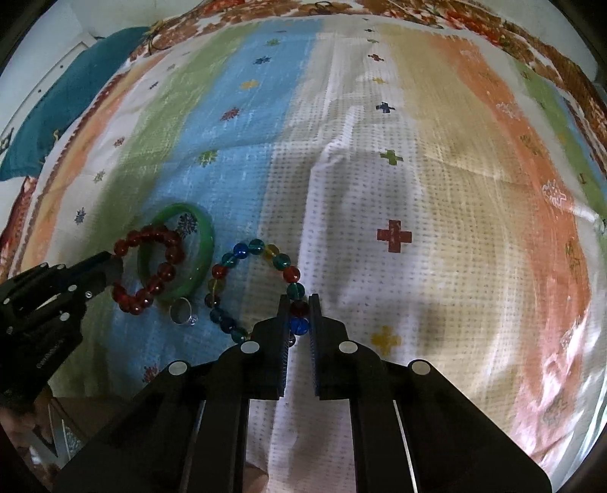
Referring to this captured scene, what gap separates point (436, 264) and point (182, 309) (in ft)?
0.52

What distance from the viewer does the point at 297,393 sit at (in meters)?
0.11

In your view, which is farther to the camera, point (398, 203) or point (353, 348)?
point (398, 203)

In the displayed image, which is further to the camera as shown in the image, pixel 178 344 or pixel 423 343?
pixel 178 344

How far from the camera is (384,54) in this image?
20.1 cm

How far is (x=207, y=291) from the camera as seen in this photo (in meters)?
0.14

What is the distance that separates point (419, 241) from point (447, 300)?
38 mm

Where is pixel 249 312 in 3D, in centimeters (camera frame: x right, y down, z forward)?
(-3.0, 3.7, 12.7)

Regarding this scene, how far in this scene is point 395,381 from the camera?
0.07m

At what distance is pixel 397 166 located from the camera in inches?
5.55

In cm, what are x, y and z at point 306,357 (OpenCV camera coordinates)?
(0.2, 5.7, 11.4)

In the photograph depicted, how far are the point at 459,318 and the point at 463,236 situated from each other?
0.165 ft

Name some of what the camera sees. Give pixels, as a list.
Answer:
- silver ring [180,310]

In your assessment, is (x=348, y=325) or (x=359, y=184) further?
(x=359, y=184)

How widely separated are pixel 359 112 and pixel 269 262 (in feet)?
0.45

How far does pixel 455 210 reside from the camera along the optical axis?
12.6 cm

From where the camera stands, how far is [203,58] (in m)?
0.26

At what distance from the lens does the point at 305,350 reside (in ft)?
0.38
